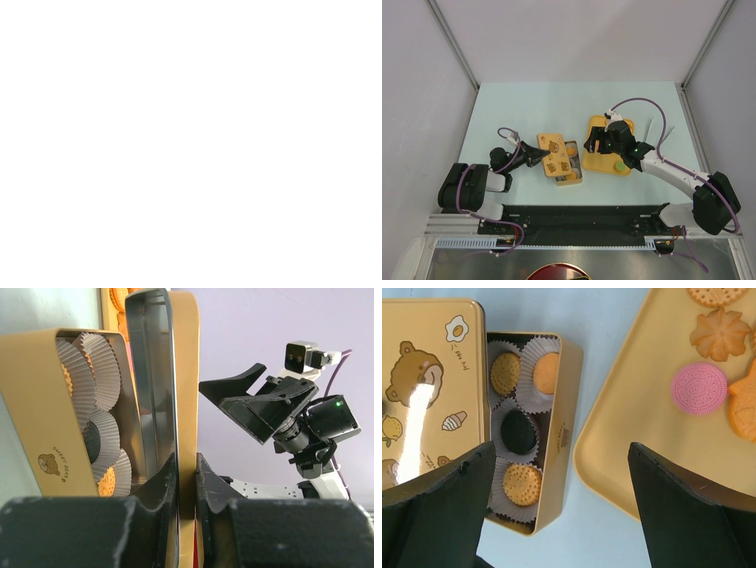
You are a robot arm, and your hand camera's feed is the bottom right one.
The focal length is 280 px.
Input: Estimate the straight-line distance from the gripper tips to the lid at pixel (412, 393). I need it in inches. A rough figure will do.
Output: approx. 6 inches
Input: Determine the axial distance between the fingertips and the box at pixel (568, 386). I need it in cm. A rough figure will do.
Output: approx. 11 centimeters
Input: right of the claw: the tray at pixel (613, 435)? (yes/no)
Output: yes
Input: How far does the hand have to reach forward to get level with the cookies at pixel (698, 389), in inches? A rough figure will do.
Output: approx. 3 inches
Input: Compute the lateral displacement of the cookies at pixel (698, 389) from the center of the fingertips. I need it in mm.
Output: 114 millimeters right
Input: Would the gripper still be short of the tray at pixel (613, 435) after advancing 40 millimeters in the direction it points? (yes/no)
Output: yes
